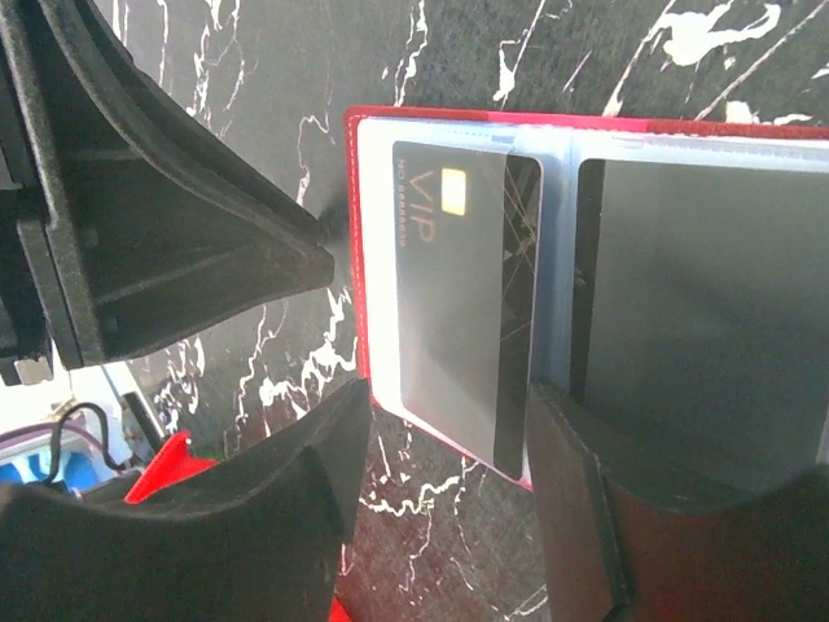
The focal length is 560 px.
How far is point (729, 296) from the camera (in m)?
0.102
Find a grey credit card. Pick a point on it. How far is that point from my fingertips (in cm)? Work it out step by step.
Where the fingertips would meet: pixel (447, 389), depth ≈ 14.9 cm
Grey credit card: pixel (466, 195), depth ≈ 14.0 cm
Forward = object depth - fingertip depth = 14.0 - 14.9 = -0.9 cm
Right of the fingertips ≈ 0.5 cm
Down from the fingertips ≈ -4.9 cm
Total distance = √(forward² + right² + down²) = √((-0.9)² + 0.5² + (-4.9)²) = 5.0 cm
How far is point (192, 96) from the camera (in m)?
0.268
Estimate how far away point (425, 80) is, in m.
0.158
